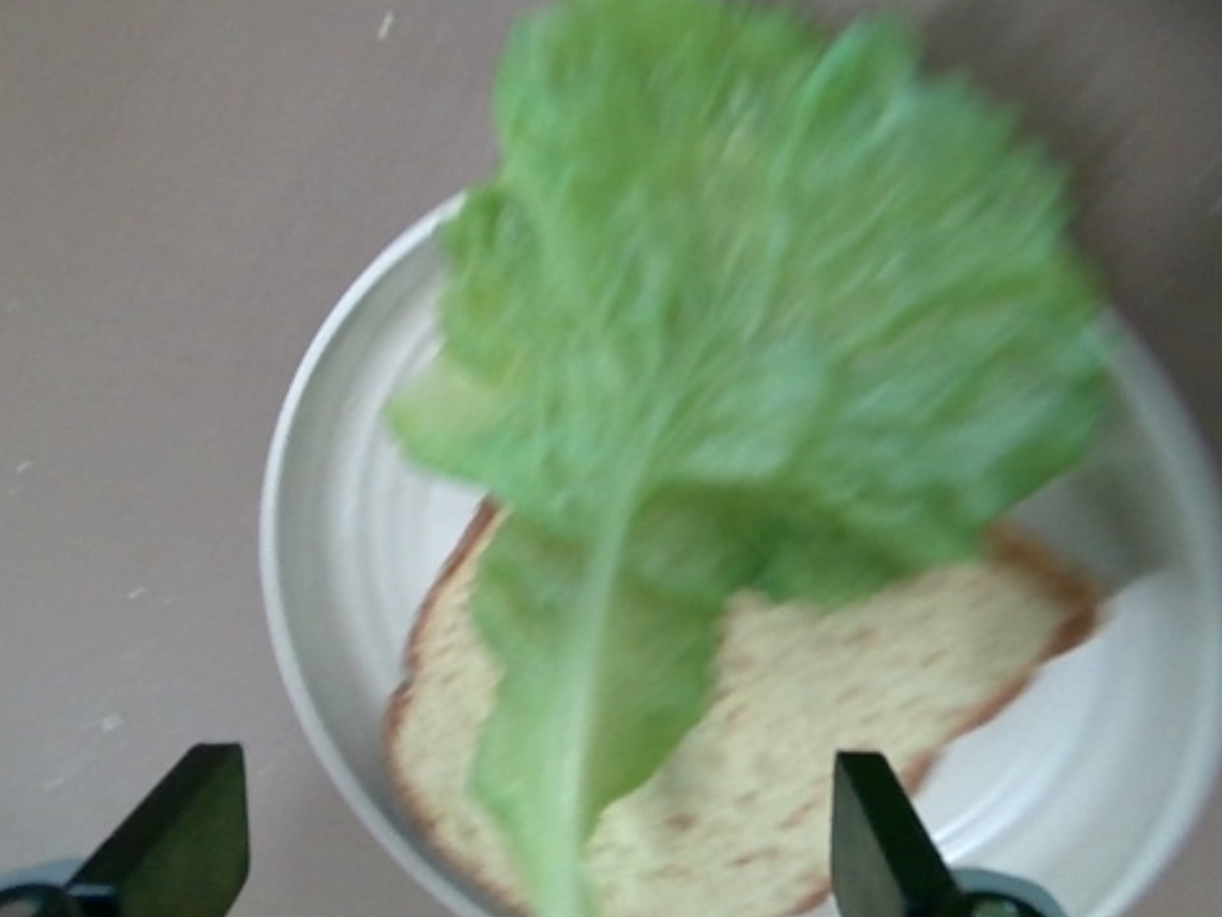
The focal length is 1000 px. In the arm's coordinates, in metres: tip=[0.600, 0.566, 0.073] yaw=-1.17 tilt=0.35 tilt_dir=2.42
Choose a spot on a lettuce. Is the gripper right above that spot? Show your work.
Lettuce: at (768, 313)
Where the gripper would land: (599, 693)
Offset right in the image ≈ 0.028 m
Offset up in the image ≈ 0.072 m
Image right, in the arm's axes = (cos(yaw), sin(yaw)) = (cos(-1.17), sin(-1.17)) = (0.390, -0.921)
Image up, in the arm's axes = (-sin(yaw), cos(yaw)) = (0.921, 0.390)
Move = offset right × image right + offset up × image up = 0.028 × (0.390, -0.921) + 0.072 × (0.921, 0.390) = (0.077, 0.002) m
Goal = tip + move = (0.600, 0.566) + (0.077, 0.002) = (0.677, 0.568) m
Distance to move = √(0.077² + 0.002²) = 0.077 m
Lined up (within 0.02 m)? 0.077 ≥ 0.02, so no
